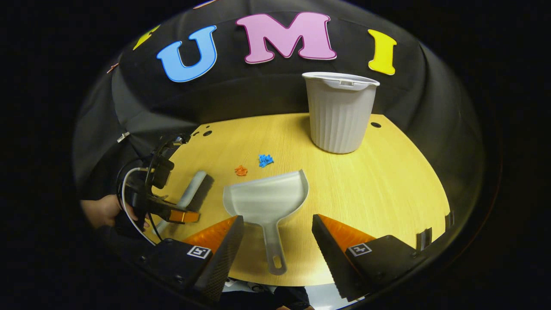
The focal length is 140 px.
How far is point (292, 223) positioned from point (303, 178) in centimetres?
12.6

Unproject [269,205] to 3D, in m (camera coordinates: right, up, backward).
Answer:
(-0.015, -0.123, -0.302)

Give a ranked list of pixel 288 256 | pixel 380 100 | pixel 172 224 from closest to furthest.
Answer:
pixel 288 256, pixel 172 224, pixel 380 100

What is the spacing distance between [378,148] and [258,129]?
0.495 m

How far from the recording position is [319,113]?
13.53 inches

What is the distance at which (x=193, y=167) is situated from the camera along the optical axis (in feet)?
1.493

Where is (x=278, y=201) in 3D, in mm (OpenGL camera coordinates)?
(5, -114, -308)

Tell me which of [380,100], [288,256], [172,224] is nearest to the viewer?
[288,256]

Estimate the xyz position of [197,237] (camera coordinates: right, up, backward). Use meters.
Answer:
(-0.068, -0.078, -0.085)

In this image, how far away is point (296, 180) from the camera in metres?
0.346

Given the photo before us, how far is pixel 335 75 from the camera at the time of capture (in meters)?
0.377

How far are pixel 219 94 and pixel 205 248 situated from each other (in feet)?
2.316

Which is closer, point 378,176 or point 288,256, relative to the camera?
point 288,256

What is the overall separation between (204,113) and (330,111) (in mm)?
674

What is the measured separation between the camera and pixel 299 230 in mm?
246

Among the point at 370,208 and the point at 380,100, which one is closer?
the point at 370,208

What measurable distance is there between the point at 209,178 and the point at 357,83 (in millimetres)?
500

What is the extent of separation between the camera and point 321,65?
0.425 metres

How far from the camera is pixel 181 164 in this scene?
483mm

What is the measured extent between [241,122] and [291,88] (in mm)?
320

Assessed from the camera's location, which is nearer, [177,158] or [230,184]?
[230,184]

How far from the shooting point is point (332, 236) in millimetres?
92

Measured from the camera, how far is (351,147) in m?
0.372
